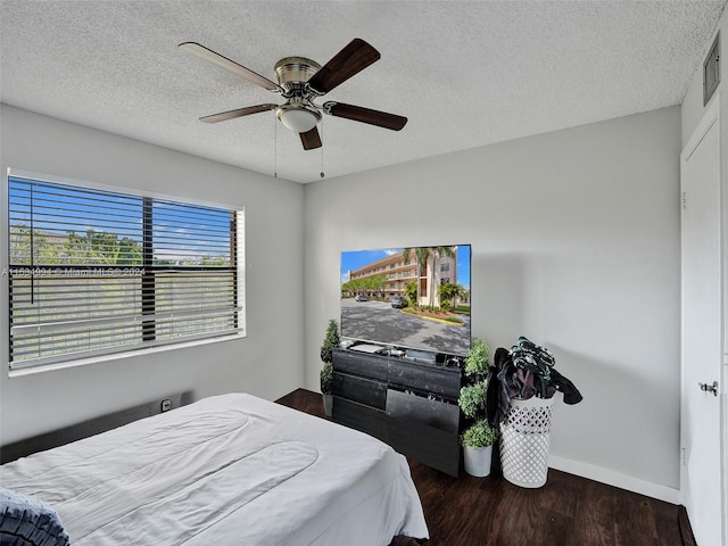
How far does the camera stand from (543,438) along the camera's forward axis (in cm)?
230

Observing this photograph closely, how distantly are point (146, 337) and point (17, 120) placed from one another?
1.66 m

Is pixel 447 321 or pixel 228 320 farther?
pixel 228 320

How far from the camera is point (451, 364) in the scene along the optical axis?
267cm

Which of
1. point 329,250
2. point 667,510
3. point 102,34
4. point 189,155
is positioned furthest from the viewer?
point 329,250

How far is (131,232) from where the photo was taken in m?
2.73

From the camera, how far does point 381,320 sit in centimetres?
307

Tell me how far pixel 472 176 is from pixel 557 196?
0.68 m

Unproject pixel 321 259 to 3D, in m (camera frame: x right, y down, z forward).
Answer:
(-0.49, -0.15, 3.97)

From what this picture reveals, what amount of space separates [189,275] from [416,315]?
2047 mm

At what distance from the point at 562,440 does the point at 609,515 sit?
1.69ft

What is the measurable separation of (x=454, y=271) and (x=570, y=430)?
141 centimetres

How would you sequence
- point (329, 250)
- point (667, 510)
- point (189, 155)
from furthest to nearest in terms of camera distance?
point (329, 250)
point (189, 155)
point (667, 510)

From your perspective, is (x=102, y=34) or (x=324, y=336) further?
(x=324, y=336)

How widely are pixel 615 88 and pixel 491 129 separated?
0.74 meters

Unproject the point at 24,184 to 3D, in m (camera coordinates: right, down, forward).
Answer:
(-2.20, -0.57, 2.23)

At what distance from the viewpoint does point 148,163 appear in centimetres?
276

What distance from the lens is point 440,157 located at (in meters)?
3.08

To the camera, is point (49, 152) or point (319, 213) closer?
point (49, 152)

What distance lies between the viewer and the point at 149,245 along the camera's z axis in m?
2.84

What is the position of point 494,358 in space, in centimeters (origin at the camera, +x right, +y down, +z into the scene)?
(99, 65, 262)

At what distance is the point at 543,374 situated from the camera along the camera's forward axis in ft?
7.20

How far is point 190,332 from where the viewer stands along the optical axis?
311 centimetres
